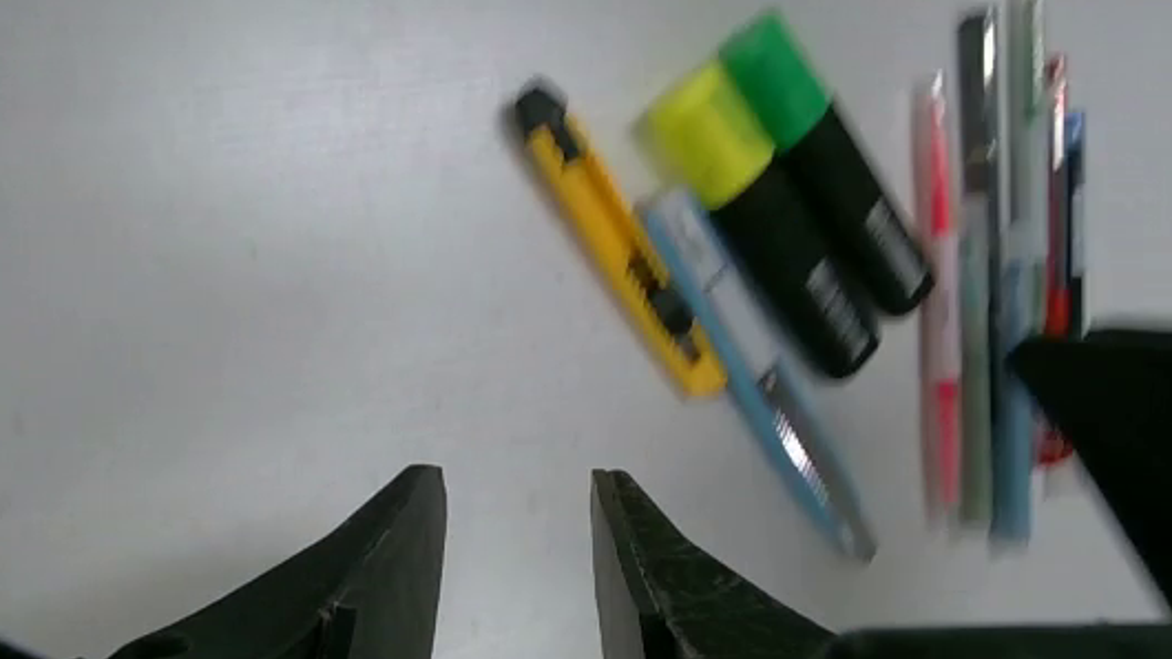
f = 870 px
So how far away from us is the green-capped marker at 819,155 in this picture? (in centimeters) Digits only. 25.3
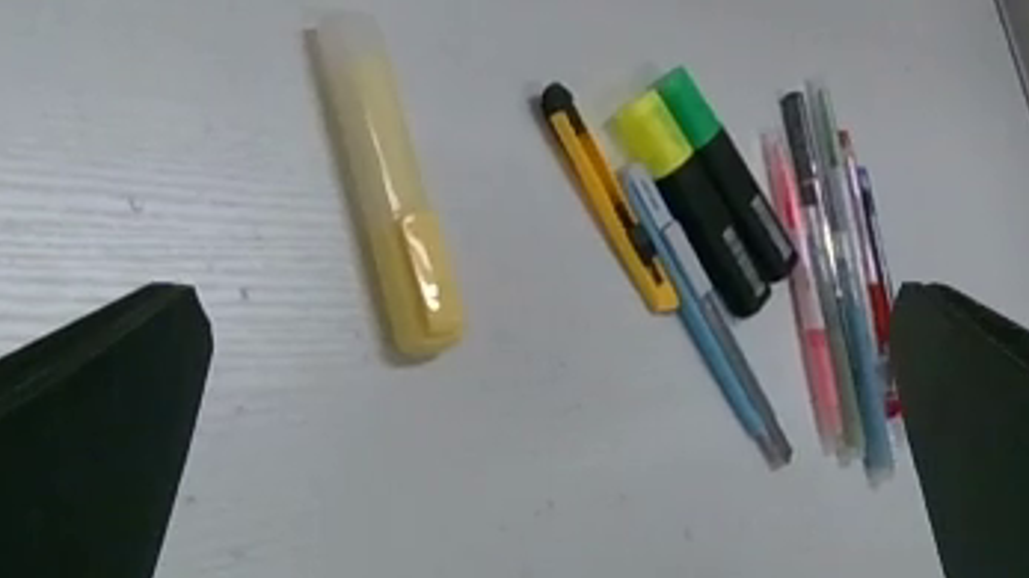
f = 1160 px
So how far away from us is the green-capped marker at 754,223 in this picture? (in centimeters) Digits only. 51.3
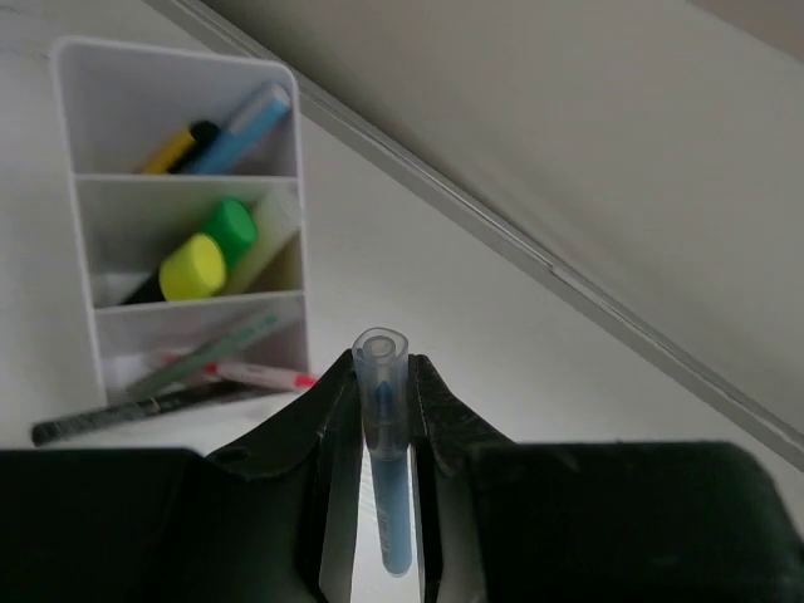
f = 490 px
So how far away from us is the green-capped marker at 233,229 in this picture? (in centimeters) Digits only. 22.9
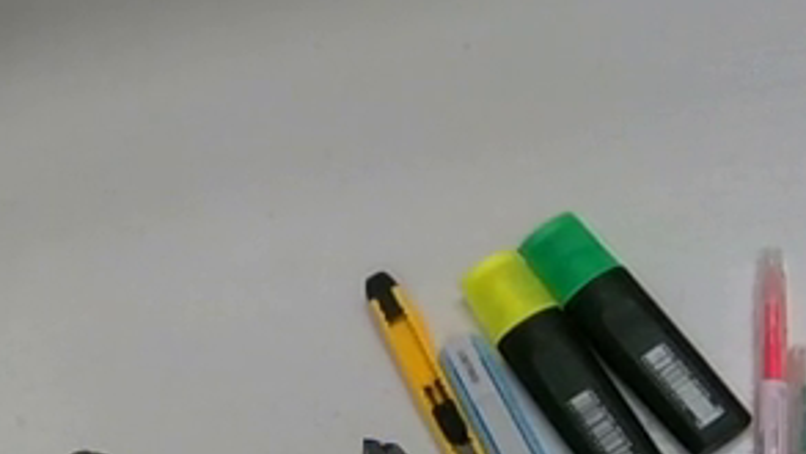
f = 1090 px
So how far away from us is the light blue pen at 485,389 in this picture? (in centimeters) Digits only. 40.4
